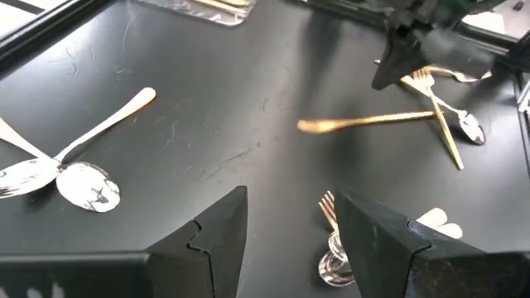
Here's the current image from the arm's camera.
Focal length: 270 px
If the gripper always grabs whichever remaining object is closest to the camera, would it grab the fork at pixel (426, 81) later than the spoon at pixel (30, 175)? Answer: yes
If I tell a helper to swap the fork at pixel (426, 81) with the spoon at pixel (30, 175), in which direction would they carry the spoon at pixel (30, 175) across the image, right or left? Answer: right
Which of the fork at pixel (426, 81) or the spoon at pixel (30, 175) would a right-to-left scan of the image pass over first? Answer: the fork
A rangefinder aimed at the fork at pixel (426, 81) accidentally measured the spoon at pixel (30, 175) instead. Is the resulting reading for the fork at pixel (426, 81) too low or too high? Answer: too low
Scanning this photo from bottom to top, which do you reach first, the spoon at pixel (30, 175) or the fork at pixel (426, 81)? Answer: the spoon
